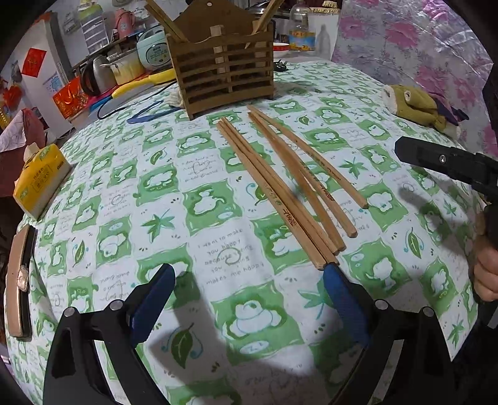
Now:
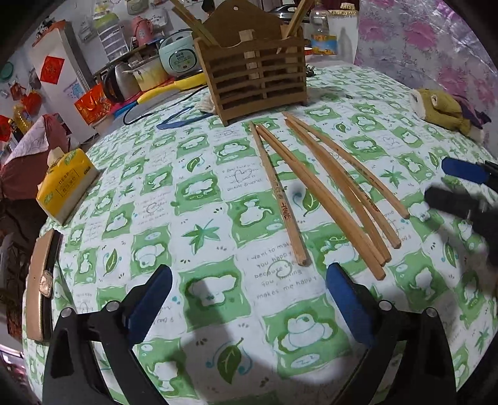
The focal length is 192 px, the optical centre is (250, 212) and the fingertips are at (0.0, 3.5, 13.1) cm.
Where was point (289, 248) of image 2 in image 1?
[238, 236]
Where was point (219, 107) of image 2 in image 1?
[185, 101]
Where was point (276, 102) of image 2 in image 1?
[242, 96]
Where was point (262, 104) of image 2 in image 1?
[228, 98]
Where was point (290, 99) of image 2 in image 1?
[256, 93]
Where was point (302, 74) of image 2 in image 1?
[269, 68]
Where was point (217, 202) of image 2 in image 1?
[174, 193]
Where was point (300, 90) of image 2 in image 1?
[267, 84]
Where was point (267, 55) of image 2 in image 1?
[234, 50]
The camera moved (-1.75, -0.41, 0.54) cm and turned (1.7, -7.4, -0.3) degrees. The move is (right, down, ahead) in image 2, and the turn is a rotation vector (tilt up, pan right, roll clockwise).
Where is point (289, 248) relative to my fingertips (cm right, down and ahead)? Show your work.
In image 1: (238, 236)
Lens distortion: small
Corrected for the turn = (238, 236) rotated by (-1.7, 7.4, 0.3) degrees = (263, 242)
Shift in x = 263 - 289 = -26 px
Pixels from centre = 263 - 250 = 13 px
Depth = (focal length · move right - pixels from centre · move ahead) / shift = (192 · (-1.75) - 13 · 0.54) / (-26) = (-336 - 7.02) / (-26) = -343.02 / (-26) = 13.2 cm
Right of the camera ≈ 2.8 cm
Down from the camera ≈ 2.6 cm
From the fingertips = (right, down, depth) - fingertips = (2.8, 2.6, 13.2) - (0.0, 3.5, 13.1) = (2.8, -0.9, 0.1) cm
Would closing now pinch that exact spot? maybe
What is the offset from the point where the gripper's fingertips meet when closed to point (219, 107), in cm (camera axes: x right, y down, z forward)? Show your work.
In image 1: (185, 101)
Lens distortion: too large to triangulate
Depth ≈ 23.3 cm
Right of the camera ≈ -4.2 cm
Down from the camera ≈ -14.3 cm
From the fingertips = (right, down, depth) - fingertips = (-4.2, -14.3, 23.3) - (0.0, 3.5, 13.1) = (-4.2, -17.8, 10.2) cm
Would closing now pinch that exact spot? no
